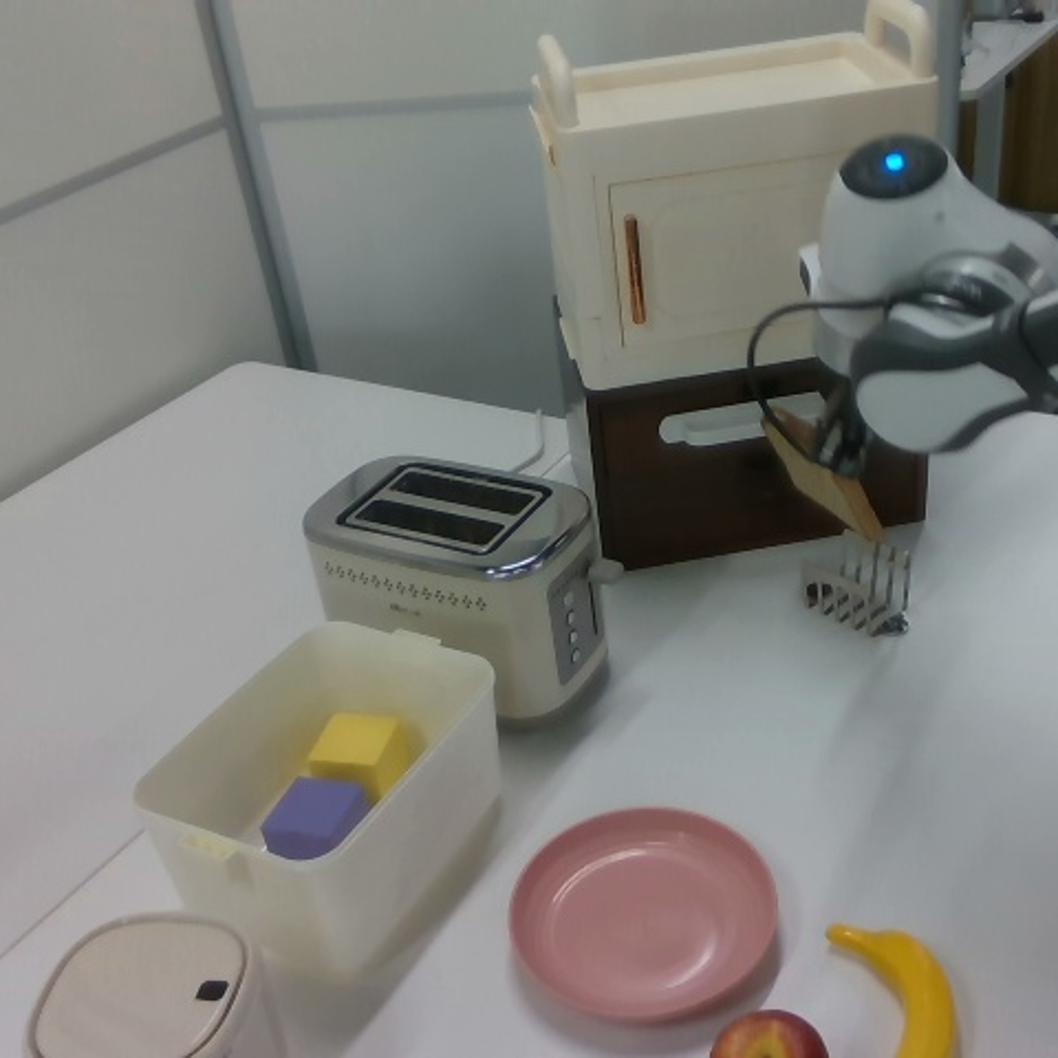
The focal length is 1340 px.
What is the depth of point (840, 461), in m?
1.088
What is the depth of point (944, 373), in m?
0.829
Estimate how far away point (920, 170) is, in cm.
87.6
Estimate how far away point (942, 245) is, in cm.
89.2
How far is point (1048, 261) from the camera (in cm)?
88.2
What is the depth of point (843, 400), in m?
1.054
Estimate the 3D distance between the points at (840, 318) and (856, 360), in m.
0.092
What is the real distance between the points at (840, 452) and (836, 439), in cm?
1.6
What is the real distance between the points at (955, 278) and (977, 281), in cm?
1.4
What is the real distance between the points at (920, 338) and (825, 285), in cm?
14.6
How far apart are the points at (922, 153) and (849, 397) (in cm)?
21.9
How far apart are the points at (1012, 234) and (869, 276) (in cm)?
9.7
